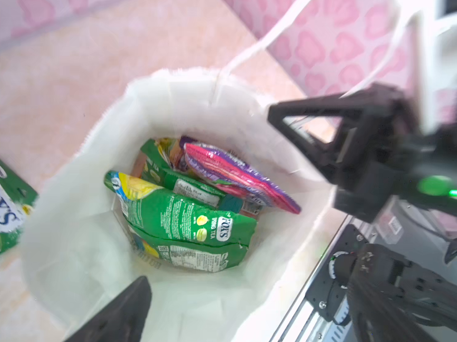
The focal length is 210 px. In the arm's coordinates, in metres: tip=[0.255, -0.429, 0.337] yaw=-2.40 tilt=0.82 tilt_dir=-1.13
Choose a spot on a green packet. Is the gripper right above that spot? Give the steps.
Green packet: at (169, 220)
Spot straight below the gripper: (204, 260)
Offset right in the image ≈ -0.042 m
Offset up in the image ≈ 0.040 m
Image right, in the arm's axes = (cos(yaw), sin(yaw)) = (cos(-2.40), sin(-2.40)) = (-0.737, -0.675)
Image up, in the arm's axes = (-sin(yaw), cos(yaw)) = (0.675, -0.737)
Move = offset right × image right + offset up × image up = -0.042 × (-0.737, -0.675) + 0.040 × (0.675, -0.737) = (0.058, -0.001) m
New position = tip + move = (0.255, -0.429) + (0.058, -0.001) = (0.313, -0.430) m
Distance to move = √(0.058² + (-0.001)²) = 0.058 m
Lined up (within 0.02 m)? 0.058 ≥ 0.02, so no
